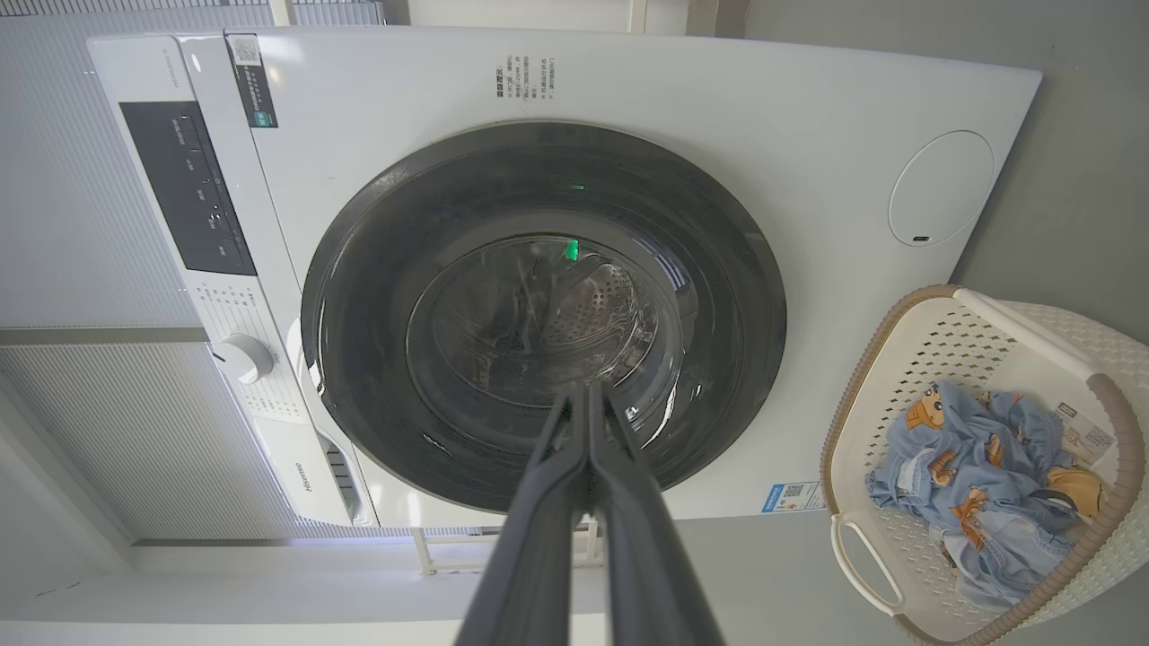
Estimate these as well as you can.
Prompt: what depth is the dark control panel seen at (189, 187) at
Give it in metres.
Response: ~0.355 metres

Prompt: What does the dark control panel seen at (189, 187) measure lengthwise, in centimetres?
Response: ~14.4 centimetres

